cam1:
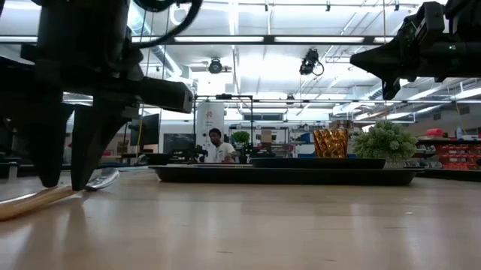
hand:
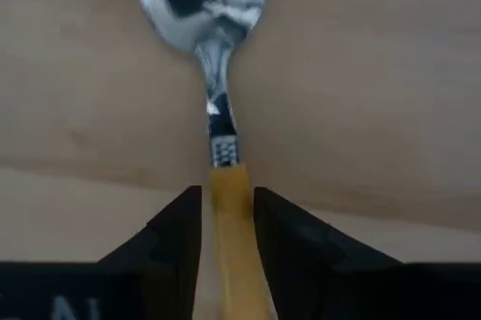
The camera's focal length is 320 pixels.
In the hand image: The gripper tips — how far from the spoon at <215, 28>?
~2.3 in
